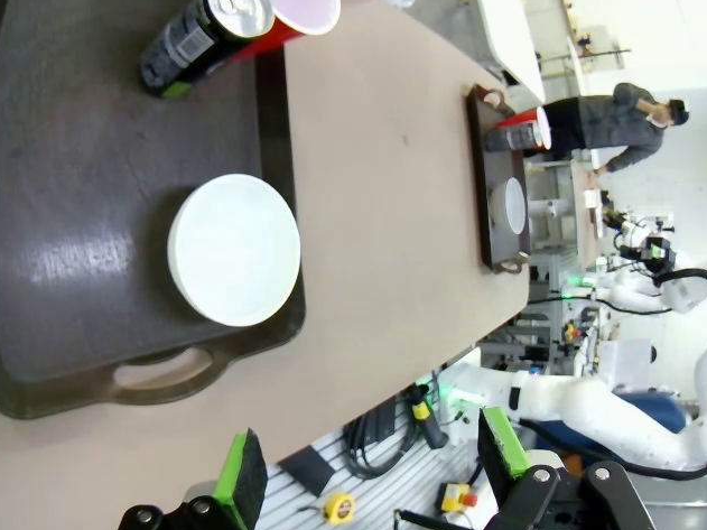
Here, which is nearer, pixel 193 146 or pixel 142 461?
pixel 142 461

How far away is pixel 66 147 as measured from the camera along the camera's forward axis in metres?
0.229

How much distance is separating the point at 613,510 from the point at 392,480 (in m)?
0.835

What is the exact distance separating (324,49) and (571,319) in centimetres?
232.5

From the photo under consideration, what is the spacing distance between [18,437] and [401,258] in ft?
1.610

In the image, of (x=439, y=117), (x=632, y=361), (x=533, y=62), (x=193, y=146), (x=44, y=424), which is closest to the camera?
(x=44, y=424)

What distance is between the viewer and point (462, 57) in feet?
2.497

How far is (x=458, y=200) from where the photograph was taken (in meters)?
0.712

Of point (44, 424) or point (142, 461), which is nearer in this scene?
point (44, 424)

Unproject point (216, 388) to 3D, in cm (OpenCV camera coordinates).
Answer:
(-11.9, 10.7, 33.0)

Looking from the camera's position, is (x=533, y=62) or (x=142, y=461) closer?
(x=142, y=461)

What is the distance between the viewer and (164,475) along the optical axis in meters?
0.281

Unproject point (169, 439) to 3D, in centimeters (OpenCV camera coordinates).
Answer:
(-15.1, 14.3, 29.0)

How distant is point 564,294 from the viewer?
6.969 ft

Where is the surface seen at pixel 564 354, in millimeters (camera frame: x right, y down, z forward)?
(1291, 544, 2222)

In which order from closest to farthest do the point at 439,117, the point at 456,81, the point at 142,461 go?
the point at 142,461, the point at 439,117, the point at 456,81

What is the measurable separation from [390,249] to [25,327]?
431 mm

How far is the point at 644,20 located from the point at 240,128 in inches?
207.54

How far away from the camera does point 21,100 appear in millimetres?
197

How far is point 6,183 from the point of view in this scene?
19.5cm

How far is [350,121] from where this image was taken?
1.573 feet

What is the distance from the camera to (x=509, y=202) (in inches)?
30.39

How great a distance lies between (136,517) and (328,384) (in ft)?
1.219
